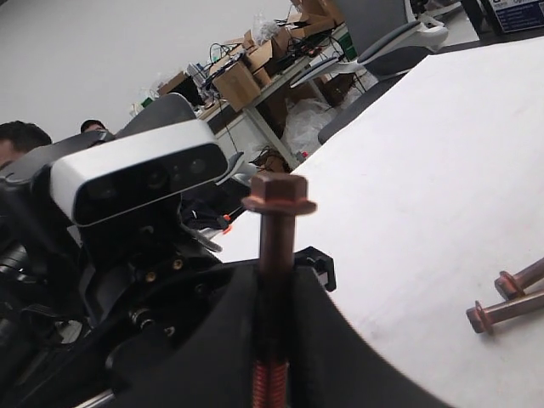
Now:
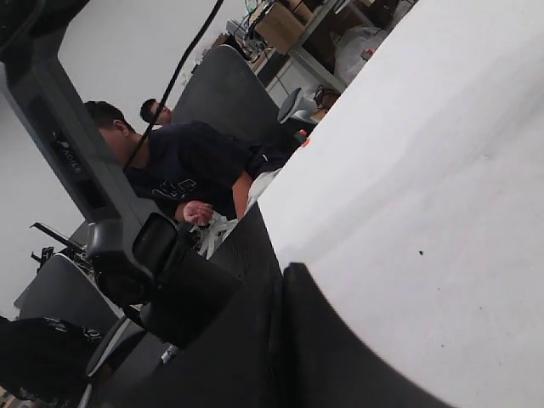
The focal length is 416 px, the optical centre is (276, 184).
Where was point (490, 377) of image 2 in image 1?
out of view
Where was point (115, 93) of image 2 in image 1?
[55, 106]
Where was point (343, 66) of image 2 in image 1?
[291, 133]
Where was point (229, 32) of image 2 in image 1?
[189, 73]
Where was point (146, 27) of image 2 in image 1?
[105, 49]
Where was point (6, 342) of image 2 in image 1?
out of view
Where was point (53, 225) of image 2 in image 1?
out of view
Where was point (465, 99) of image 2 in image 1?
[370, 257]
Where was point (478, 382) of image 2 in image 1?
out of view
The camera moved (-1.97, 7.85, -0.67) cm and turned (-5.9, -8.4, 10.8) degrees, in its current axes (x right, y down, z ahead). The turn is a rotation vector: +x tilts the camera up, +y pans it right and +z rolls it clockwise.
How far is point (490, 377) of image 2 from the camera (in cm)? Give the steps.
Same point in image 1: out of view, so can't triangulate
Estimated depth ≈ 19.9 cm
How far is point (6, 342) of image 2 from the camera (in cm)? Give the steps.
Same point in image 1: out of view, so can't triangulate
Estimated depth ≈ 102.9 cm
